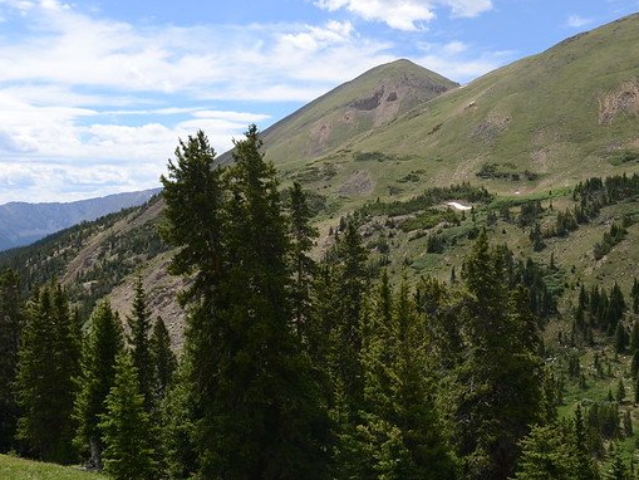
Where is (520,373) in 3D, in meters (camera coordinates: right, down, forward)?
(12.07, 8.03, 33.39)

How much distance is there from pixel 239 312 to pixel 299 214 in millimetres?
9813

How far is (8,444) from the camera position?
214ft

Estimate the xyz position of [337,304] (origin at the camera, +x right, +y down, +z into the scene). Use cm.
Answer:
(143, 499, 4402)

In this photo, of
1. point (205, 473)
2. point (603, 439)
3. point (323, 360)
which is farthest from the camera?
point (603, 439)

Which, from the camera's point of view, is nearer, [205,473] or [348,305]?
[205,473]

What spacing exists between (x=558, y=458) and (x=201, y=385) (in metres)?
19.1

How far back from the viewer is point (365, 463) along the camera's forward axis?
32.6 meters

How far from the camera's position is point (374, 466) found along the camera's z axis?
100ft

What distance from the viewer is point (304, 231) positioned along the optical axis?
124 ft

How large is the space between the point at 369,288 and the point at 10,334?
139 feet

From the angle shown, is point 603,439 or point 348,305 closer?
point 348,305

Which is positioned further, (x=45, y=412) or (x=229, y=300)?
(x=45, y=412)

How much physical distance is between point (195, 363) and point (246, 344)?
3227 mm

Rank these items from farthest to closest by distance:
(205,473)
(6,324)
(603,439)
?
1. (603,439)
2. (6,324)
3. (205,473)

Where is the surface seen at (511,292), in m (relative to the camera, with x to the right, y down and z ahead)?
(13.11, 3.57, 37.79)

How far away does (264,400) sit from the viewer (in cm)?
3007

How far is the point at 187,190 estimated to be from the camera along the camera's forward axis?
105 feet

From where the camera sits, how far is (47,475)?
3184 centimetres

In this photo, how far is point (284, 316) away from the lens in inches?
1260

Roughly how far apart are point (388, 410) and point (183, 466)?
74.1 feet

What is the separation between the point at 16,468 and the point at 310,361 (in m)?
17.0

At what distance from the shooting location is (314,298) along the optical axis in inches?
1567
